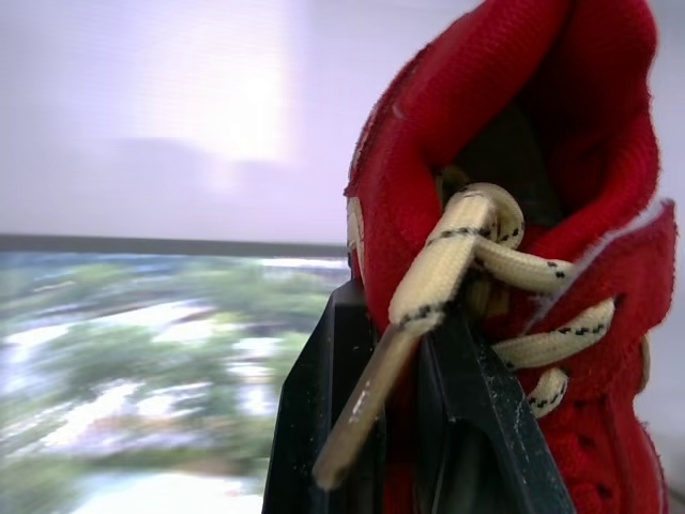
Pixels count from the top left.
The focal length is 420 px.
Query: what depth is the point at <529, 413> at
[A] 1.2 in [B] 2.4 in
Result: B
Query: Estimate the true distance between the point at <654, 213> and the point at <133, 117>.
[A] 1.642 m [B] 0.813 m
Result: B
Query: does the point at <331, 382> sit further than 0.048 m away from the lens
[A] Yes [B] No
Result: A
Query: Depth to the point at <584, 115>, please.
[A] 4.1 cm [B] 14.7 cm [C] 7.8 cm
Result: C
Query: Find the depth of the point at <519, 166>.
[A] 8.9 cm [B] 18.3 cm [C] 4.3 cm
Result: A
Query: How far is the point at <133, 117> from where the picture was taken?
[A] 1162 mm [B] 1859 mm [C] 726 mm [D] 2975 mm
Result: C
